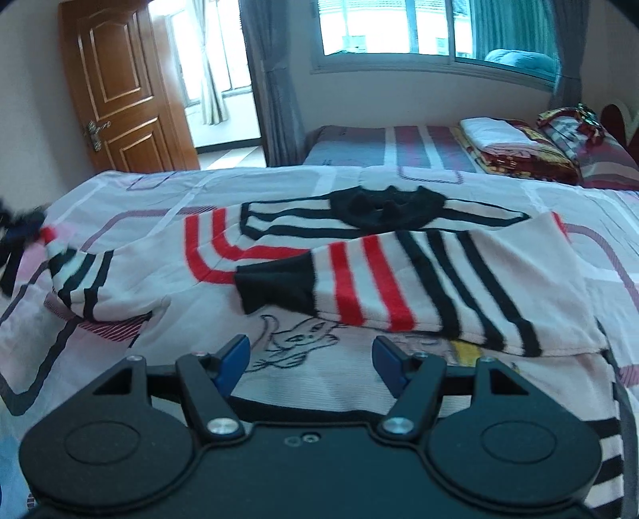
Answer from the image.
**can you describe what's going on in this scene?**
a striped sweater is laid out on a bed in a bedroom, with a dark gripper visible in the foreground. behind it there's another sleeping area with pillows and folded bedding below a window. a brown door stands open on the left, next to grey curtains.

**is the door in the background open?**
yes, it's open

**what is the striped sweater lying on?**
the striped sweater is lying on the bed.

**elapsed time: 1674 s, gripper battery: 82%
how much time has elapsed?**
1674 s

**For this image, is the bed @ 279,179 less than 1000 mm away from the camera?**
Yes

